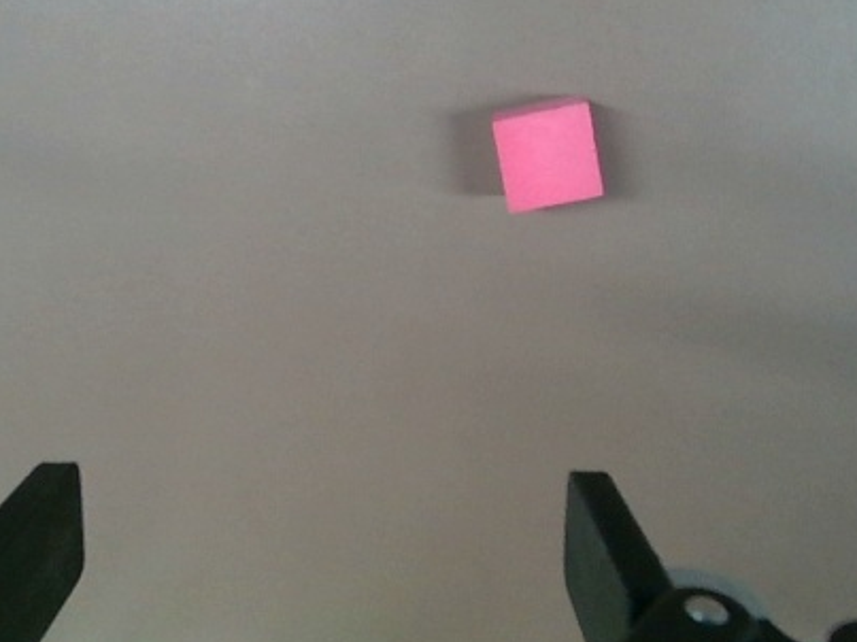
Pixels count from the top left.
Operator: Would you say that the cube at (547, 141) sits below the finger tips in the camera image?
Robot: No.
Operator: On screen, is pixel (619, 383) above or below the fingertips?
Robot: In the shot, pixel (619, 383) is above the fingertips.
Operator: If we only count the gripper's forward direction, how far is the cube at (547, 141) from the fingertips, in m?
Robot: 0.350 metres along the approach axis.
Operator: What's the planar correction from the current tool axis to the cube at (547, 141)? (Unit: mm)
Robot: It's 115 millimetres to the right and 71 millimetres up in the gripper's frame.
